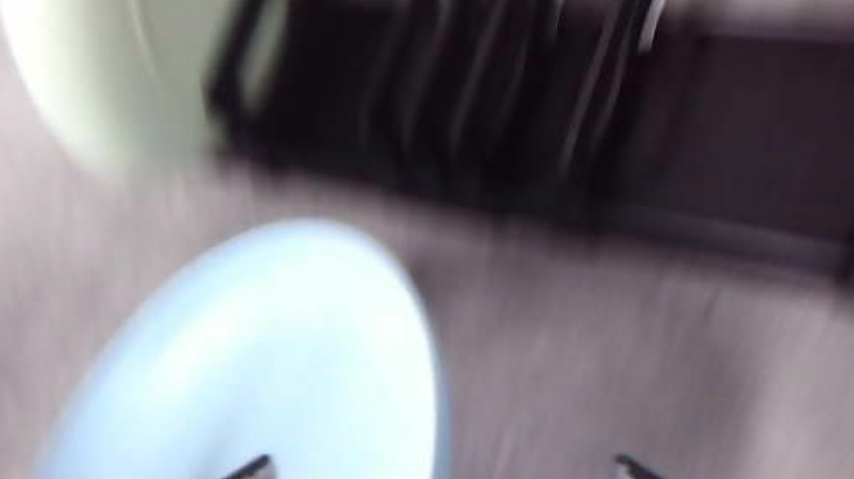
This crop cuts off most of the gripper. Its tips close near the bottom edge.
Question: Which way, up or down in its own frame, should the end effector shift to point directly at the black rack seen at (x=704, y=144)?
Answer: For pointing at the black rack seen at (x=704, y=144), the required vertical shift in the end effector's frame is up.

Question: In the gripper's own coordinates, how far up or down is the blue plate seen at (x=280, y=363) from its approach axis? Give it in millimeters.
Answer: The up/down move of the end effector in its own frame that lines it up with the blue plate seen at (x=280, y=363) is 69 millimeters down.

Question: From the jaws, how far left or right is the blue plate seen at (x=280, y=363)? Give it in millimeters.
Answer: I'd say 74 millimeters left.

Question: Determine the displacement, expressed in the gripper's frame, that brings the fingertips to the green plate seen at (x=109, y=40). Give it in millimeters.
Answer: You'd move 138 millimeters left, 67 millimeters up and 227 millimeters forward.

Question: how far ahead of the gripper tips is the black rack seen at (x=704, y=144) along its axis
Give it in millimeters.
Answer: 236 millimeters along the approach axis.

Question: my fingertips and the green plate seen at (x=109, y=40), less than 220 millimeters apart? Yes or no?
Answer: no

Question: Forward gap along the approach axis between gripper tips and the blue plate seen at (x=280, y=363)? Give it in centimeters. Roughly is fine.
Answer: 20 centimeters or so.

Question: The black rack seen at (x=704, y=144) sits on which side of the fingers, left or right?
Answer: The answer is right.

